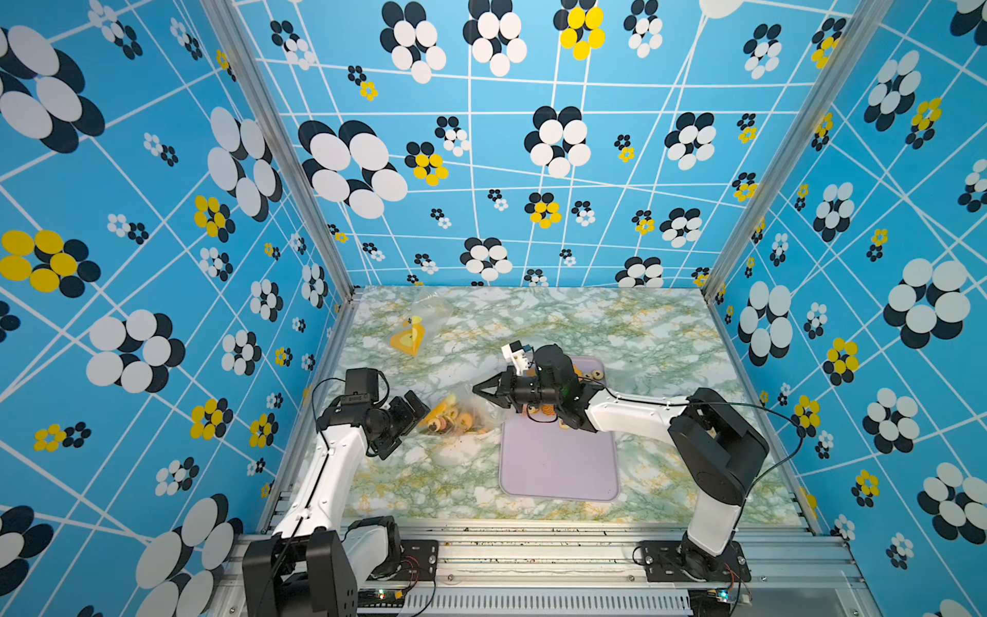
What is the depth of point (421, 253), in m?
1.171
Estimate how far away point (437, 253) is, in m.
1.172
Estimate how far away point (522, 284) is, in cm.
125.9
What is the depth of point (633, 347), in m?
1.088
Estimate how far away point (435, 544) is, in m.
0.771
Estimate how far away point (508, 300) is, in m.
1.207
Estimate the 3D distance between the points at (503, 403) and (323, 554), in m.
0.427
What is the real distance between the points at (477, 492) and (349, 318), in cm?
67.9
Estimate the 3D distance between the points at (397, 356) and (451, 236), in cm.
37.5
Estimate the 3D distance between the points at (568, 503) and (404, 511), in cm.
35.5
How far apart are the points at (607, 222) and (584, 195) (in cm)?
11.9
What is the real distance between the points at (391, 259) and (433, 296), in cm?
22.0
